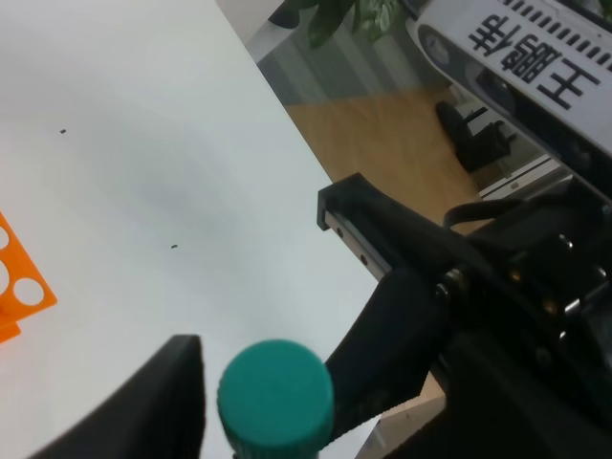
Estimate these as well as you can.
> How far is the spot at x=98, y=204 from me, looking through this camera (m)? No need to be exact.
It's 0.45 meters away.
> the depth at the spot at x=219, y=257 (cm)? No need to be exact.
Roughly 52 centimeters from the viewpoint.
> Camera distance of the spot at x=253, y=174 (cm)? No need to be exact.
It's about 63 centimeters away.
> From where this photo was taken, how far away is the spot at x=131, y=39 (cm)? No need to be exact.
It's 58 centimeters away.
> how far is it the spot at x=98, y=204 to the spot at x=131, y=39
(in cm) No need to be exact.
The distance is about 22 centimeters.
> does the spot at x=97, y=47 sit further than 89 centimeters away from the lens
no
